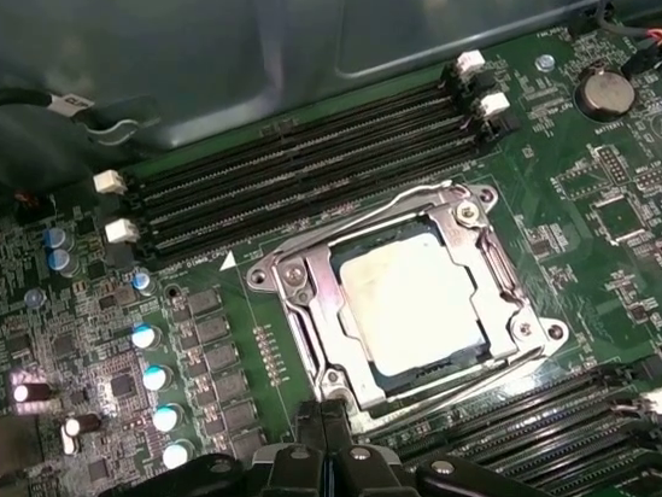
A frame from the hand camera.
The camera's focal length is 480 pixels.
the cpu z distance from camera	0.17 meters
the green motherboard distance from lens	0.19 meters
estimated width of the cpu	0.04 meters
